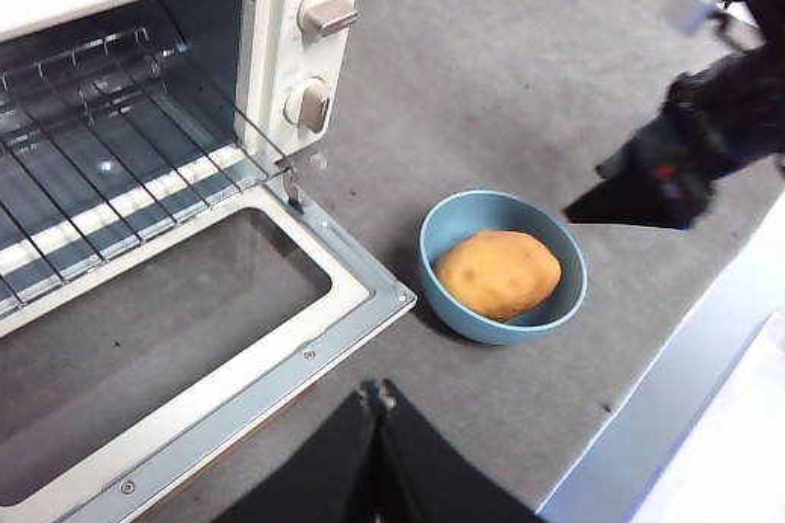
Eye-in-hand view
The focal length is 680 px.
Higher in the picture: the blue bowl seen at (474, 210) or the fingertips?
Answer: In the picture, the blue bowl seen at (474, 210) appears higher than the fingertips.
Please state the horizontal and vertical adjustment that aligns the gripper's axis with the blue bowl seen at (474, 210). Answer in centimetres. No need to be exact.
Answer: Go 7 centimetres right and 7 centimetres down.
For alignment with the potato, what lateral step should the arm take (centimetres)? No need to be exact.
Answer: Something like 9 centimetres right.
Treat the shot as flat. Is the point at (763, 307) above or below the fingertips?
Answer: The point at (763, 307) appears above the fingertips in the shot.
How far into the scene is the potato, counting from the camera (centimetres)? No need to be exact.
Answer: Approximately 47 centimetres.
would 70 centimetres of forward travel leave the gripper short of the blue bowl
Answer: No.
